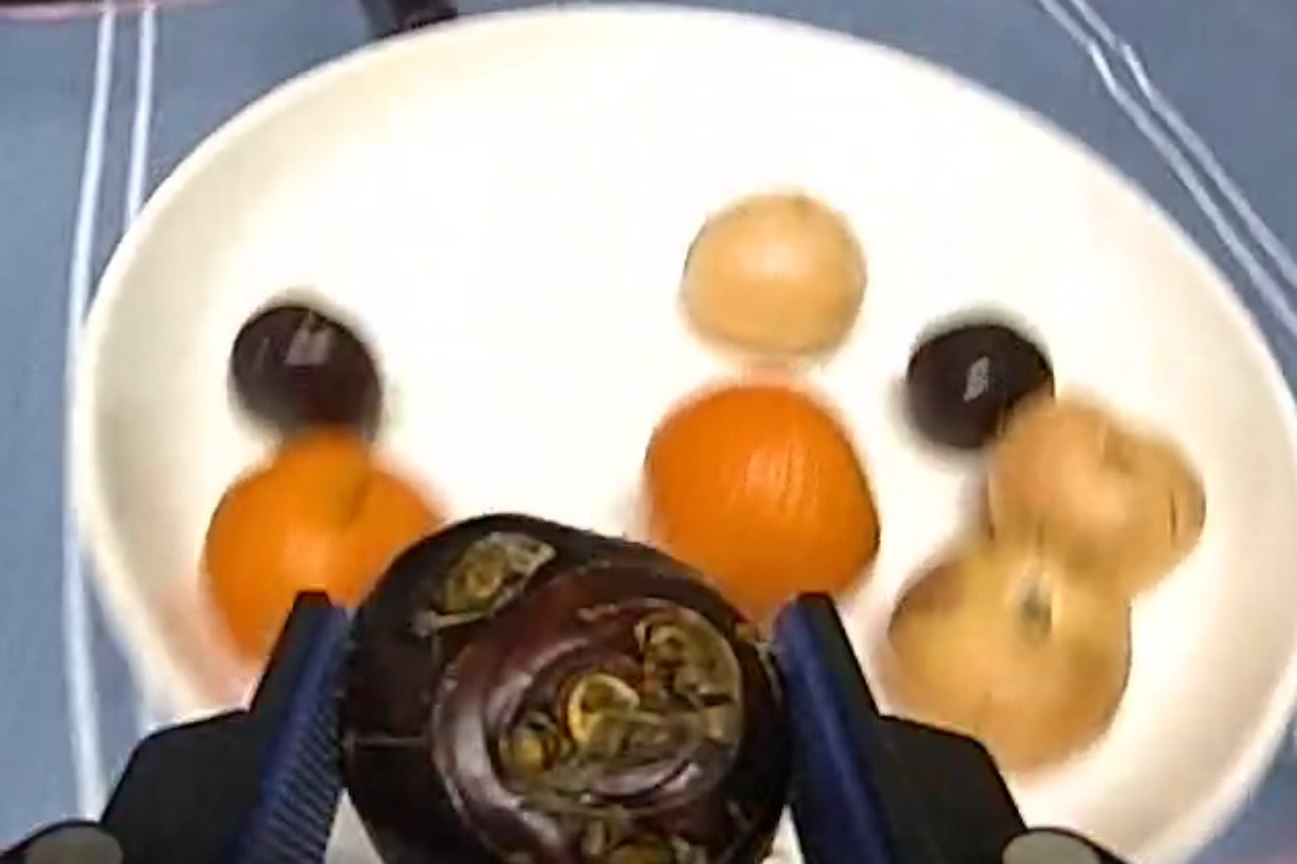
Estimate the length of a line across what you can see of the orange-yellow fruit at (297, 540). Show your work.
True size ≈ 3.7 cm
Edge pixels: (217, 617), (380, 462)
Size in the image = √((380 − 217)² + (617 − 462)²) = 225 px
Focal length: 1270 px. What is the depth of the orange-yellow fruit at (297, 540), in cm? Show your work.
Depth = focal length × true size / size in the image = 1270 × 3.7 / 225 = 20.9 cm
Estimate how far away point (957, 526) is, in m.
0.253
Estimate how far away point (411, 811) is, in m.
0.104
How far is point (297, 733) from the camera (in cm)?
9.7
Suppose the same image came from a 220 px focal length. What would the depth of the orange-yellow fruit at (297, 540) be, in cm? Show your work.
Depth = focal length × true size / size in the image = 220 × 3.7 / 225 = 3.6 cm
